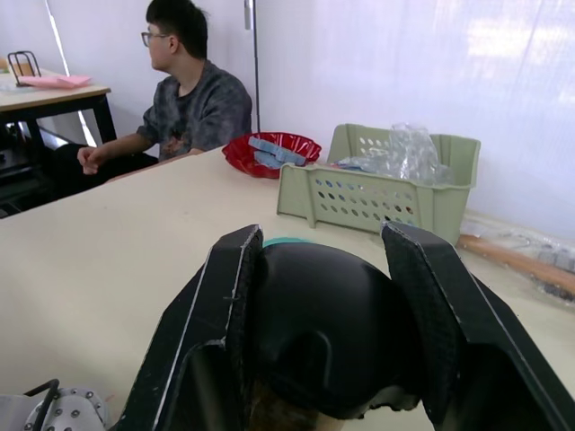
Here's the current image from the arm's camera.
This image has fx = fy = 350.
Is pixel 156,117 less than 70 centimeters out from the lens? no
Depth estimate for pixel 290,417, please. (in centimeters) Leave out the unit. 6.6
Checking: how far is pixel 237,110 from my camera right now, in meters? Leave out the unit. 1.125
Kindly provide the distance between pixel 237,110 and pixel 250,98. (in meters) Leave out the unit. 0.075
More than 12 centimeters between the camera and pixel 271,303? no
